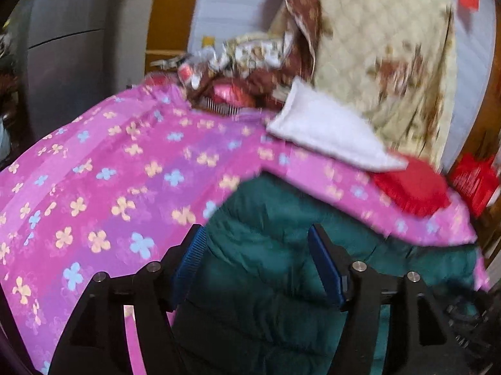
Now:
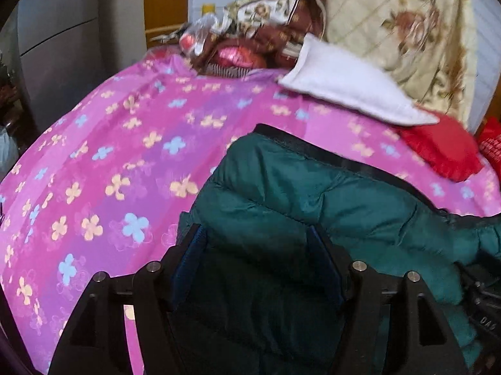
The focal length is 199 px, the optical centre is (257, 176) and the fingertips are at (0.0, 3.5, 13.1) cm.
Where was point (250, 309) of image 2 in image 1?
[250, 312]
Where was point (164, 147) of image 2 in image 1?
[165, 178]
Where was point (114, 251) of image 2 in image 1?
[123, 265]
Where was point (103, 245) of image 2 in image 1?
[111, 259]
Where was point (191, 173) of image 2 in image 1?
[190, 206]
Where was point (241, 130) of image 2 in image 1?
[232, 170]
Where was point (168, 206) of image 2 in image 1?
[171, 231]
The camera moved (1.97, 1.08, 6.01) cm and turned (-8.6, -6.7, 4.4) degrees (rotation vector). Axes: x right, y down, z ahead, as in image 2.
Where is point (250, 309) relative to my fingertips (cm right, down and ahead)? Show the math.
In image 1: (250, 312)
Lens distortion: too large to triangulate
Depth by eye ≈ 9.1 cm
Right of the camera ≈ -0.4 cm
Down from the camera ≈ 7.3 cm
From the fingertips = (right, down, depth) - fingertips = (-0.4, 7.3, 9.1) - (0.0, 3.5, 13.1) = (-0.4, 3.8, -4.0) cm
Between the fingers? no
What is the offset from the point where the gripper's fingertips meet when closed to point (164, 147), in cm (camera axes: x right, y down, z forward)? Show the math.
In image 1: (165, 178)
Lens distortion: small
Without the rotation = (165, 178) rotated by (8.6, 6.7, -4.4) degrees = (191, 154)
Disparity in x = 191 - 164 = 27 px
Pixels from centre = 191 - 257 = -66 px
Depth = (focal length · move right - pixels from centre · move ahead) / disparity = (199 · 1.97 - (-66) · 6.01) / 27 = (392.03 - (-396.66)) / 27 = 788.69 / 27 = 29.2 cm
Right of the camera ≈ -15.0 cm
Down from the camera ≈ -4.6 cm
From the fingertips = (right, down, depth) - fingertips = (-15.0, -4.6, 29.2) - (0.0, 3.5, 13.1) = (-15.0, -8.1, 16.1) cm
Between the fingers? no
